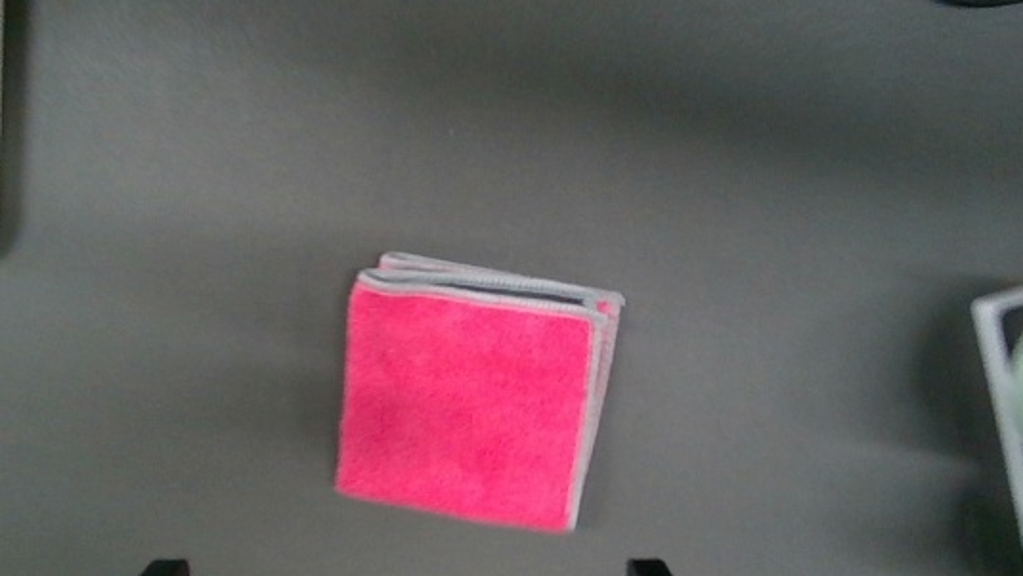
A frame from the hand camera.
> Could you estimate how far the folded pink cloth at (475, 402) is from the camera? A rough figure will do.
around 355 mm
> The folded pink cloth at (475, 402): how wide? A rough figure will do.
around 124 mm
